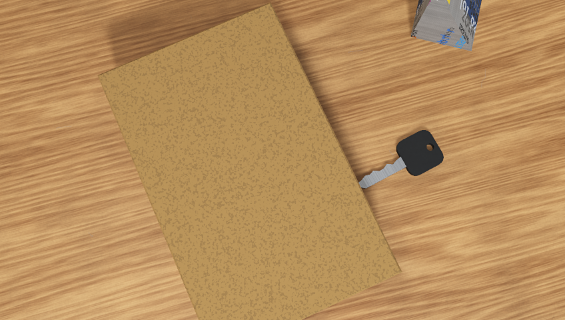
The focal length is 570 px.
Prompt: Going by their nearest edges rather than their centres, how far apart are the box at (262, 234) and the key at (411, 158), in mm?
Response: 7

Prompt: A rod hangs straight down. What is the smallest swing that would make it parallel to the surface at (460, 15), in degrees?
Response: 32

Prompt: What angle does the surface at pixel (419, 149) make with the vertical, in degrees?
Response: 90

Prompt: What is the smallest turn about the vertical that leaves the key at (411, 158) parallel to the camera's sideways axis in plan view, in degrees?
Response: 28

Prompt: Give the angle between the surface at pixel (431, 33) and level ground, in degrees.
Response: 90

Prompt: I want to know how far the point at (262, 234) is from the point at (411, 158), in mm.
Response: 100

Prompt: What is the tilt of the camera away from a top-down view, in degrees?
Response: 11

